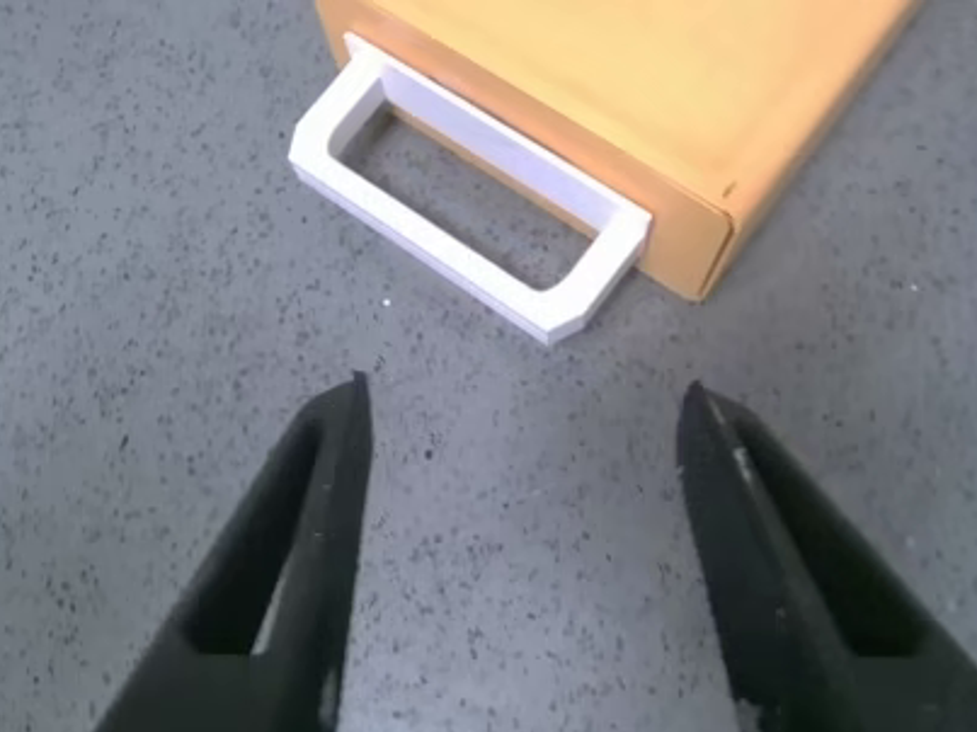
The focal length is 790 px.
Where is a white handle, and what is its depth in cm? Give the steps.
Pixel: (376, 81)
Edges: (422, 258), (503, 126)
Size in pixels = sqrt((503 - 422)^2 + (258 - 126)^2) = 155 px
Physical size ≈ 6.0 cm
Depth = focal length * physical size / size in pixels = 790 * 6.0 / 155 = 30.6 cm
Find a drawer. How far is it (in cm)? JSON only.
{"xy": [682, 95], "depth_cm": 27.6}
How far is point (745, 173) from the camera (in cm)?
26.5
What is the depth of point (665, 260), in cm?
31.6
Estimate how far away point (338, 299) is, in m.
0.353
